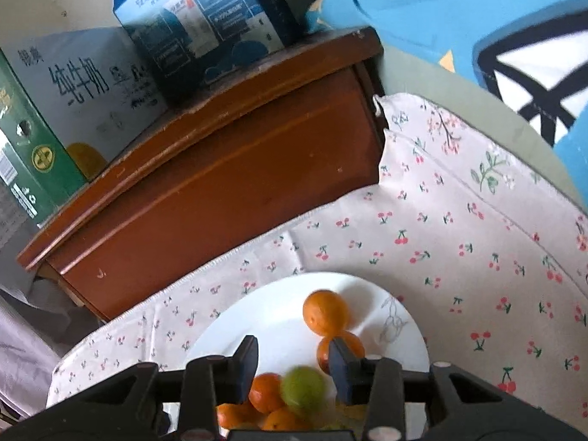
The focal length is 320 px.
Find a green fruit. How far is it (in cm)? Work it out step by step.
Location: (302, 387)
Edge pixels: (280, 390), (325, 390)
Size in pixels = 325 - 280 = 45 px
Actual size: about 2.8 cm
Distance = focal length * actual size / size in pixels = 320 * 2.8 / 45 = 19.9 cm
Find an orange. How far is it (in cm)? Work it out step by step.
Location: (324, 310)
Edge pixels: (302, 313), (349, 313)
Size in pixels = 349 - 302 = 47 px
Actual size: about 3.3 cm
Distance = focal length * actual size / size in pixels = 320 * 3.3 / 47 = 22.5 cm
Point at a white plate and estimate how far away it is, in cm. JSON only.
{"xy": [269, 314], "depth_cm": 27.4}
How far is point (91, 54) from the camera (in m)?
0.298
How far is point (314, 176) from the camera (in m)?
0.332
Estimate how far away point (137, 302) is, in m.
0.398
